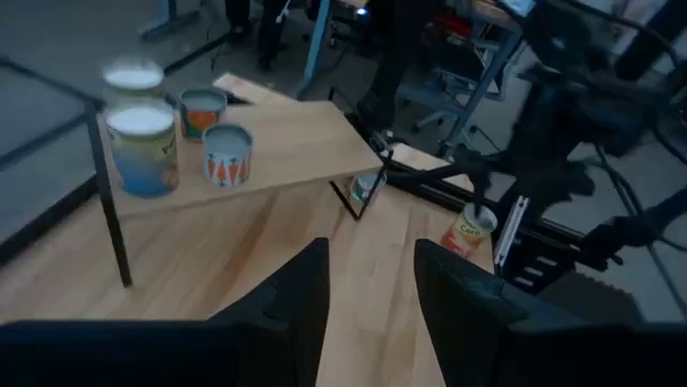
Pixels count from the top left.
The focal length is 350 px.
What's the distance to the spot at pixel (x=210, y=73) from the camera position?
[a] 4.72 metres
[b] 2.45 metres
[c] 0.66 metres
[d] 1.27 metres

b

How far is the spot at pixel (x=200, y=231) from where the picture was taken?
[a] 0.35 metres
[b] 0.58 metres
[c] 1.60 metres
[d] 0.96 metres

b

Checking: how far is the spot at pixel (x=210, y=73) from the spot at pixel (x=412, y=88)?
[a] 0.88 metres
[b] 1.44 metres
[c] 2.33 metres

b

How long would a straight line from the spot at pixel (x=467, y=130) to the spot at pixel (x=200, y=231) be?
[a] 4.03 metres
[b] 2.71 metres

b

